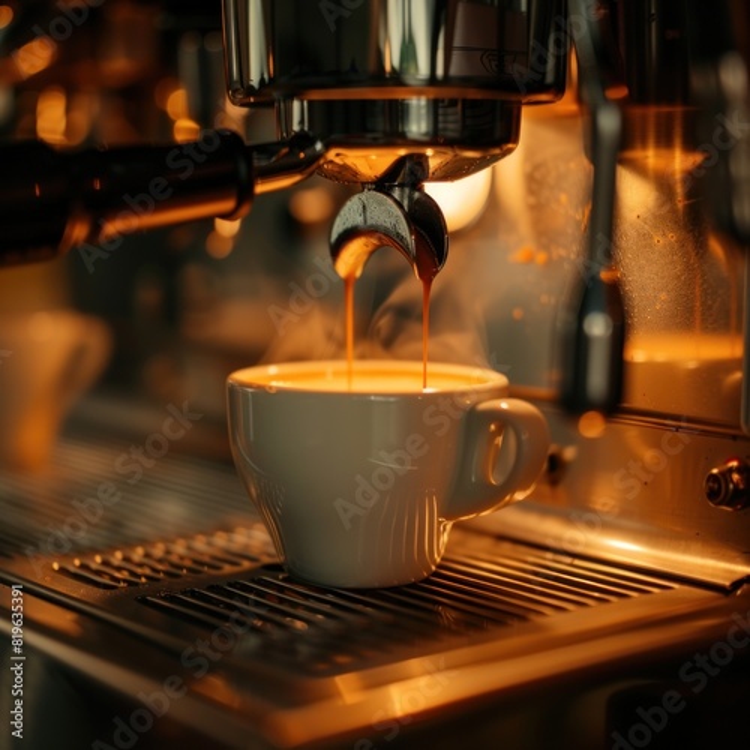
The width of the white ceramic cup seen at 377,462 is 87mm.
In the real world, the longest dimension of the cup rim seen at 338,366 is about 82mm.
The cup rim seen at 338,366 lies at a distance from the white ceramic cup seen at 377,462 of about 74mm.
